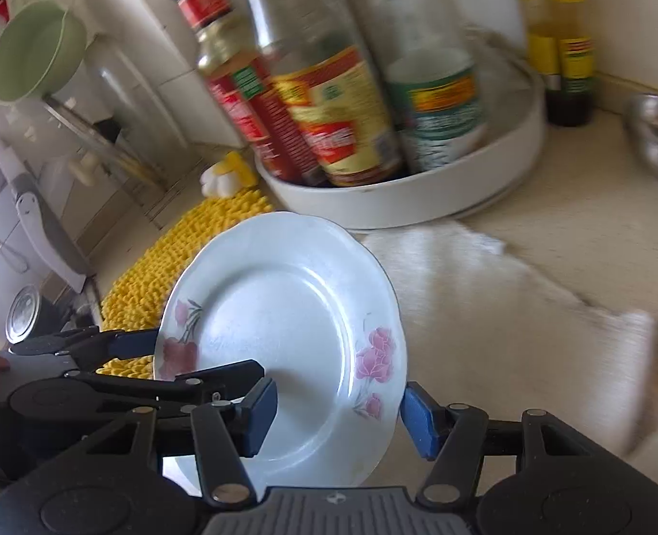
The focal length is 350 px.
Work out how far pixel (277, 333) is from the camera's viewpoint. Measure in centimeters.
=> 18.5 centimeters.
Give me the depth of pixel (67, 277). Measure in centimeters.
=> 46.3 centimeters.
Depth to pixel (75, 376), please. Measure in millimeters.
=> 142 millimeters.
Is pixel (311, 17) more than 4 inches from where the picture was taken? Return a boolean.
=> True
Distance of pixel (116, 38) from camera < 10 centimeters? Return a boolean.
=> False
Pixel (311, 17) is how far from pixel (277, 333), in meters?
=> 0.184 meters.
